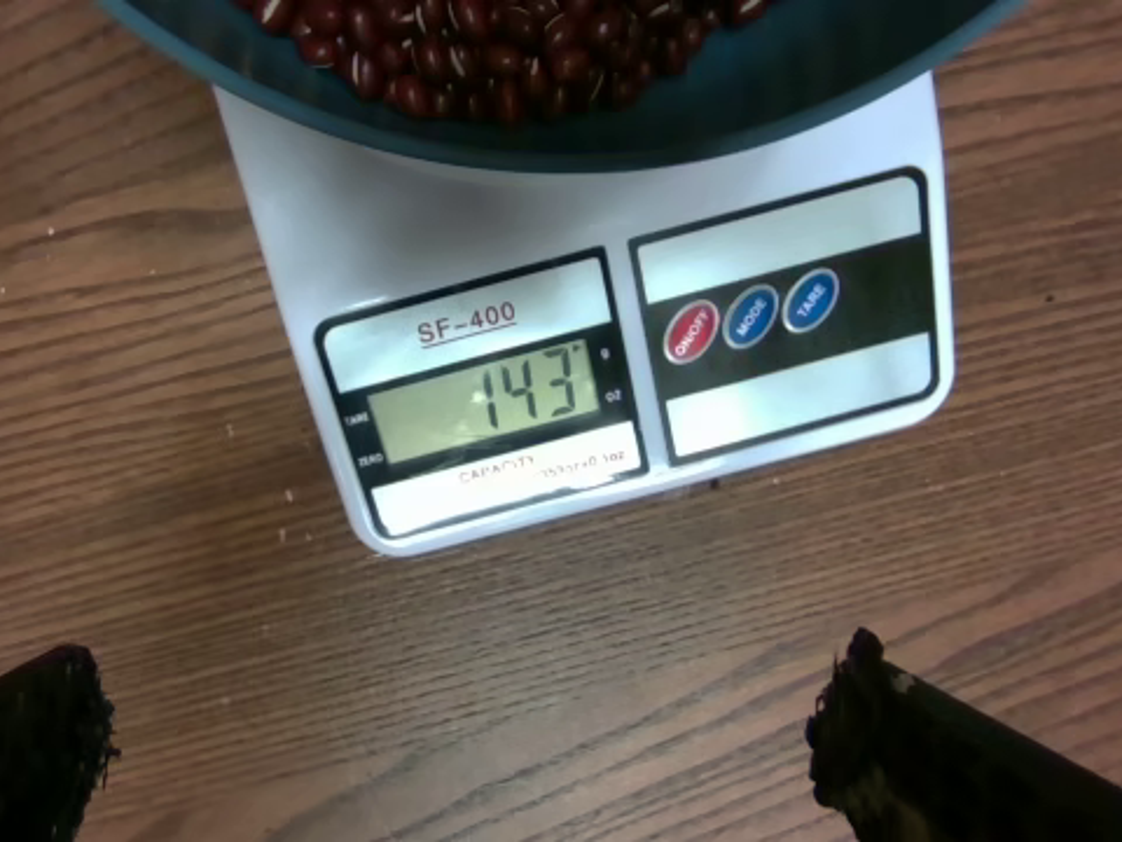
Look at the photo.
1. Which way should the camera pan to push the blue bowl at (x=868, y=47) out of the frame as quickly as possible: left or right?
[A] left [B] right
[A]
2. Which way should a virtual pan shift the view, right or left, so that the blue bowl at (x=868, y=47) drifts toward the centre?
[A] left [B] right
[B]
